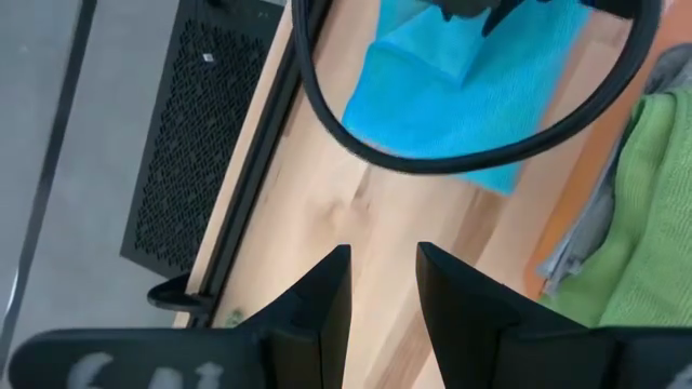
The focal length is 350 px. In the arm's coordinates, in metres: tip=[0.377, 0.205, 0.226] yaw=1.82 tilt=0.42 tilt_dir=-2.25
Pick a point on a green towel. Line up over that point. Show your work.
Green towel: pixel (580, 298)
Going straight down, the gripper lands at: (423, 213)
Error right in the image ~ 0.113 m
Error up in the image ~ -0.055 m
Image right, in the arm's axes = (cos(yaw), sin(yaw)) = (cos(1.82), sin(1.82)) = (-0.247, 0.969)
Image up, in the arm's axes = (-sin(yaw), cos(yaw)) = (-0.969, -0.247)
Move = error right * image right + error up * image up = 0.113 * (-0.247, 0.969) + (-0.055) * (-0.969, -0.247) = (0.025, 0.123) m
New position = tip + move = (0.377, 0.205) + (0.025, 0.123) = (0.402, 0.328) m
Length of the move = sqrt(0.025**2 + 0.123**2) = 0.126 m
Lined up before the move (within 0.02 m)? 0.126 >= 0.02, so no
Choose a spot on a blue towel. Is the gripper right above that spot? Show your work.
Blue towel: pixel (455, 90)
Going straight down, the gripper lands at: (423, 213)
Error right in the image ~ 0.029 m
Error up in the image ~ 0.108 m
Image right, in the arm's axes = (cos(yaw), sin(yaw)) = (cos(1.82), sin(1.82)) = (-0.247, 0.969)
Image up, in the arm's axes = (-sin(yaw), cos(yaw)) = (-0.969, -0.247)
Move = error right * image right + error up * image up = 0.029 * (-0.247, 0.969) + 0.108 * (-0.969, -0.247) = (-0.112, 0.001) m
New position = tip + move = (0.377, 0.205) + (-0.112, 0.001) = (0.265, 0.206) m
Length of the move = sqrt((-0.112)**2 + 0.001**2) = 0.112 m
Lined up (within 0.02 m)? 0.112 >= 0.02, so no
